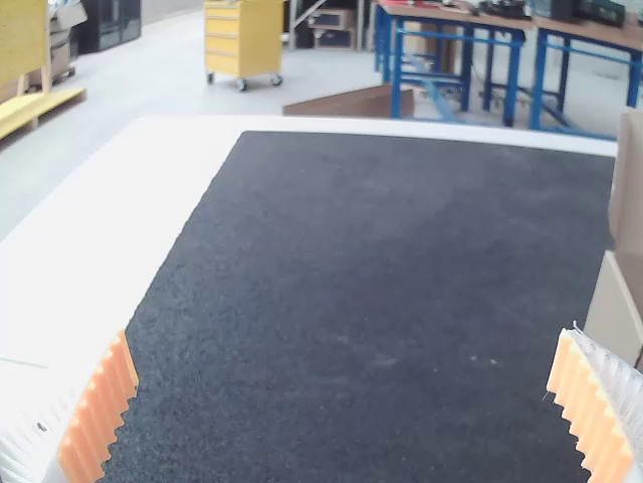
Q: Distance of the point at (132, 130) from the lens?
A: 97.8 cm.
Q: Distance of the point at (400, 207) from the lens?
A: 67.6 cm.
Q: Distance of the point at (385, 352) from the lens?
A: 42.9 cm.
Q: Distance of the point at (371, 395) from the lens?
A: 38.3 cm.
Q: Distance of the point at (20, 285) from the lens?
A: 48.2 cm.
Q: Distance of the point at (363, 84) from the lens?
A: 496.9 cm.
